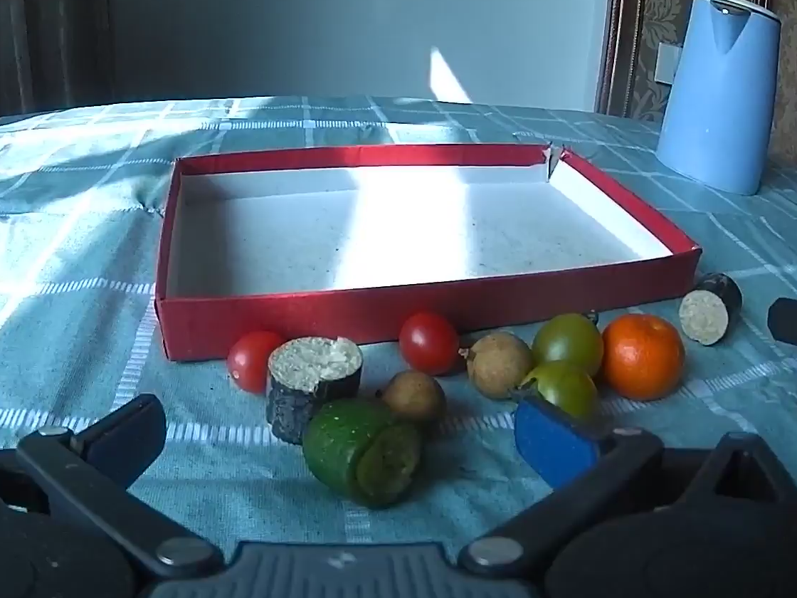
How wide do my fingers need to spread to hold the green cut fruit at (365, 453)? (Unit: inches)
Around 1.5 in, I'd say.
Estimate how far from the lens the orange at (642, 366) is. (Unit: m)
That's 0.204 m.
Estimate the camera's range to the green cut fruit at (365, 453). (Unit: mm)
It's 154 mm away.
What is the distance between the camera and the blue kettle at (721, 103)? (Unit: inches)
18.5 in from the camera.
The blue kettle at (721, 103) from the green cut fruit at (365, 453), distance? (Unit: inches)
Around 23.0 in.
